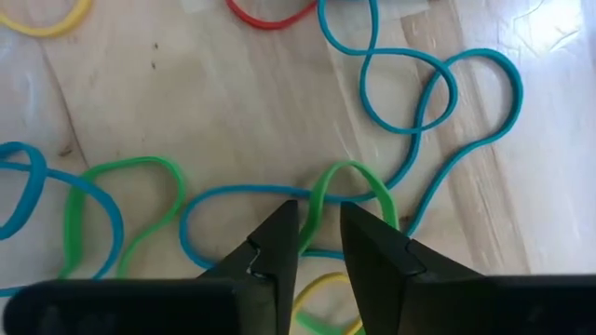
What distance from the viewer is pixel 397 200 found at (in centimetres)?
11.4

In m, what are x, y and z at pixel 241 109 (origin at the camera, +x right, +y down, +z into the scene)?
(-0.018, -0.019, 0.102)

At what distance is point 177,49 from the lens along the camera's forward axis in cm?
9.7

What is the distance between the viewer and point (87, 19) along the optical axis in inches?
3.64

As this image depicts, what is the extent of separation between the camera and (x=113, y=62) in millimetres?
95

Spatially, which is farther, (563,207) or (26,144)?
(563,207)

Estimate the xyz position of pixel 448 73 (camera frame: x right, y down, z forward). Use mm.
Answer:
(56, -34, 111)

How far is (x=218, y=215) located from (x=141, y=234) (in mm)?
26

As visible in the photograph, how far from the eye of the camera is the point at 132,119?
97 mm

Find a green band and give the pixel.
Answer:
[349,190]

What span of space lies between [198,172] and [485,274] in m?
0.120

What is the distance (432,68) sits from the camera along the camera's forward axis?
113mm

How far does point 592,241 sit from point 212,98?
169 mm

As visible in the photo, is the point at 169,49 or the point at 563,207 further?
the point at 563,207

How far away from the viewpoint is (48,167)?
0.094 metres

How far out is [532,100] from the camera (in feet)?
0.398

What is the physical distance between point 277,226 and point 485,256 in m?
0.094
